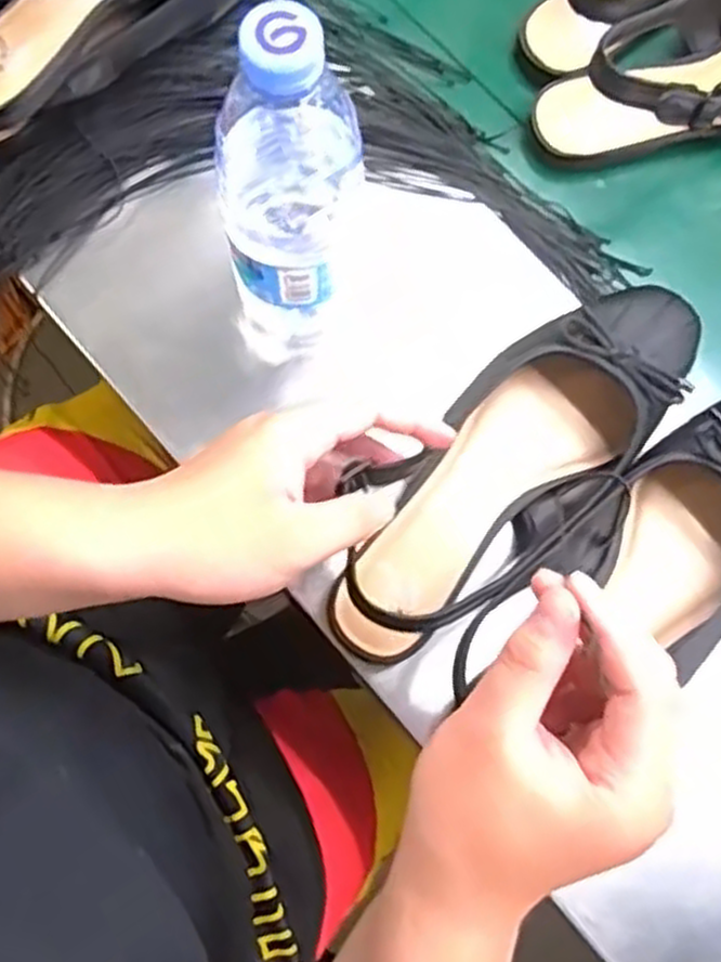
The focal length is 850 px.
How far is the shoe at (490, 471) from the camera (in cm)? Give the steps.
Edge pixels: (330, 635), (697, 313)
Physical size parallel to the image plane ≈ 26.0 cm
Size in the image = √((697 - 330)² + (635 - 313)²) = 488 px
Depth = focal length · physical size / size in the image = 850 · 26.0 / 488 = 45.3 cm
